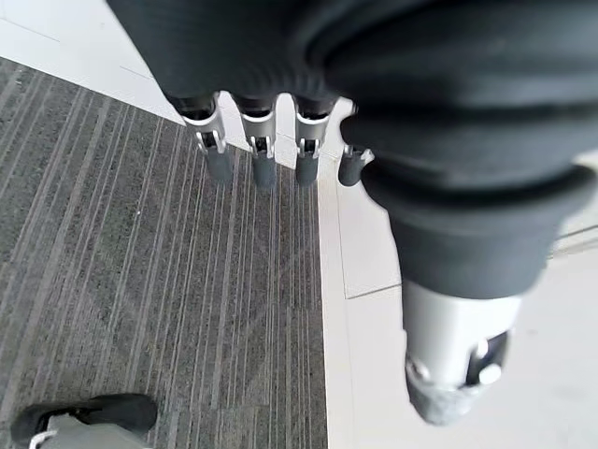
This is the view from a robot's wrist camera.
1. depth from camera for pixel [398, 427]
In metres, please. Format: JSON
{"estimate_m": 0.512}
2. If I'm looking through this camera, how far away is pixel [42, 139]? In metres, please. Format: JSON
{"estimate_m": 0.552}
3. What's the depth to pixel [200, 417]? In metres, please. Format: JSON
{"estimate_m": 0.528}
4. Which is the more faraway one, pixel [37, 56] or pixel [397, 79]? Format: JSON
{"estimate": "pixel [37, 56]"}
